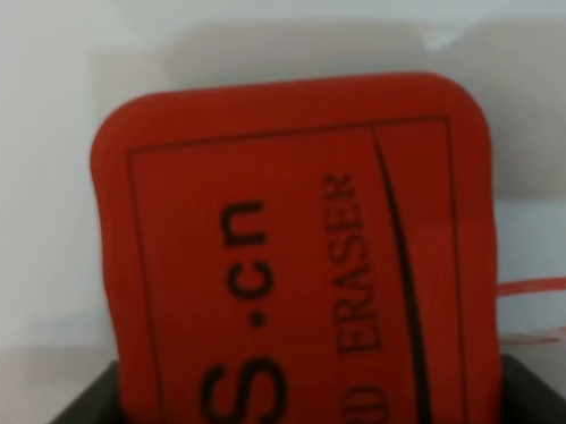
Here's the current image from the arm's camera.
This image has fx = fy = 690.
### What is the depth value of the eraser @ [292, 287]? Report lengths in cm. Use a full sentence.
Relative to the camera, the eraser @ [292, 287] sits at a depth of 9.5 cm.

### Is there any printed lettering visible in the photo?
Yes, there is

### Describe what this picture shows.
A close-up of a red board eraser with dark printed text, in front of a pale, shiny surface with red lines at the right.

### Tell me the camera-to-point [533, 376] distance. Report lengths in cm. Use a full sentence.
The depth of point [533, 376] is 10.3 cm.

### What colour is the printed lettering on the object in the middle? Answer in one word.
Black

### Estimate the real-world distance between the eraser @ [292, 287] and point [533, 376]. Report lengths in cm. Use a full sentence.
The 3D distance between the eraser @ [292, 287] and point [533, 376] comes to 4.0 cm.

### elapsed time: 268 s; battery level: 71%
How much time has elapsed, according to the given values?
268 s

